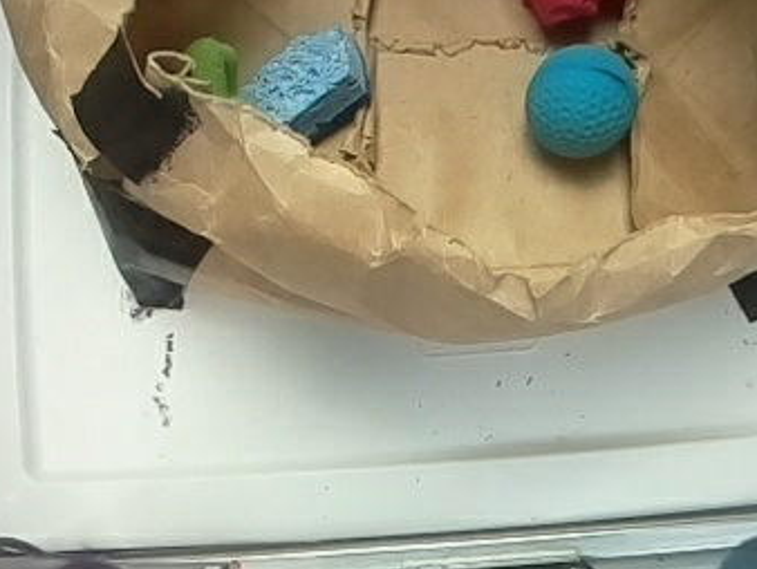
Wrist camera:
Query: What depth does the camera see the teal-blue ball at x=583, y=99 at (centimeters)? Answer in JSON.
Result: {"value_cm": 25.1}
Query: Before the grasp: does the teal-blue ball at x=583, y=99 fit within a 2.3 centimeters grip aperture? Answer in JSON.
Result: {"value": false}
